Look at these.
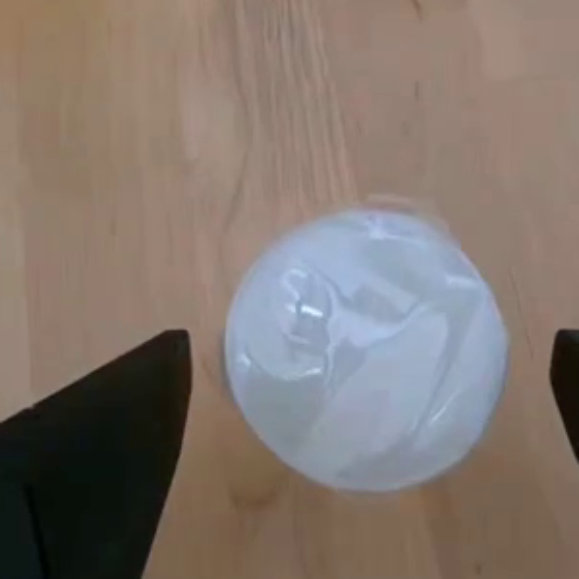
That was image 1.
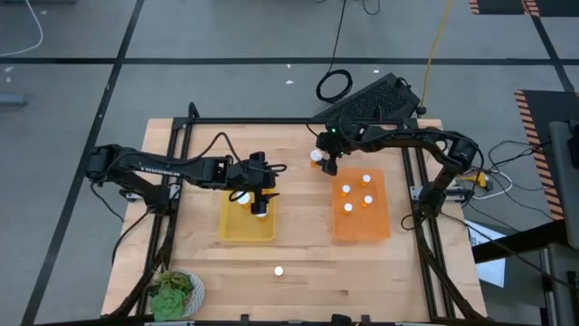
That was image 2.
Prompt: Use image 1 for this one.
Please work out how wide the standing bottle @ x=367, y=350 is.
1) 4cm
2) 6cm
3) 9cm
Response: 1) 4cm

